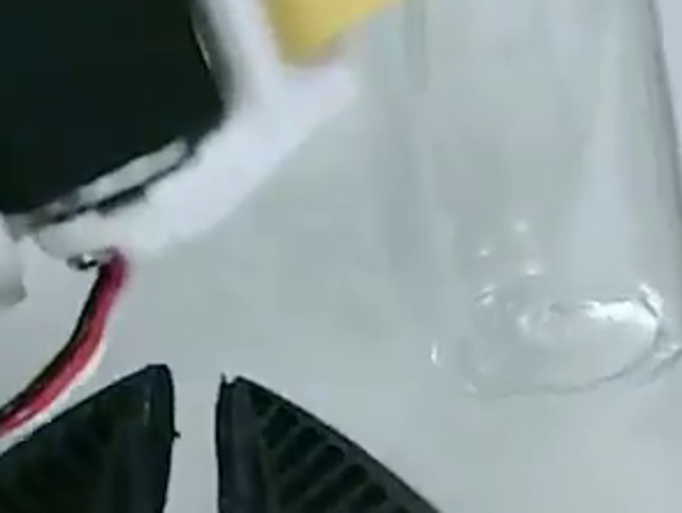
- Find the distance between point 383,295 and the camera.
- 29.6 cm.
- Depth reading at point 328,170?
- 34.8 cm.
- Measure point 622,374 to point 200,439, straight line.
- 10.6 cm.
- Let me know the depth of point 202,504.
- 25.3 cm.
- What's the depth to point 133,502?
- 12.2 cm.
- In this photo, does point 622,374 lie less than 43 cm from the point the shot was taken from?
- Yes.
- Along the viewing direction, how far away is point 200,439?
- 27.0 cm.
